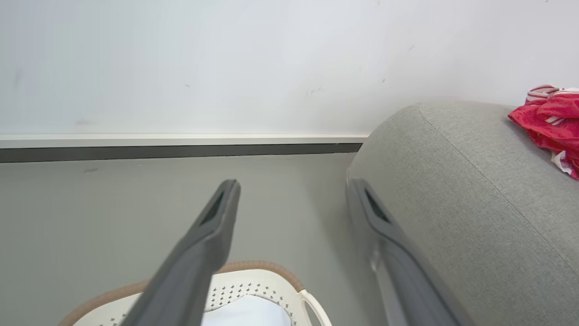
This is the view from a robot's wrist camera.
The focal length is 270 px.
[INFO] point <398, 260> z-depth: 0.072 m.
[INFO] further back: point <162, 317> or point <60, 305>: Point <60, 305>.
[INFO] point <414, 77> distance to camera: 0.743 m.
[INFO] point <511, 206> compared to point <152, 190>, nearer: Point <511, 206>.
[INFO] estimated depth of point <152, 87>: 0.528 m.
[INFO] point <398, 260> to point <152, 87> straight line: 0.573 m.
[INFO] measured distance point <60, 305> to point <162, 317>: 0.496 m.
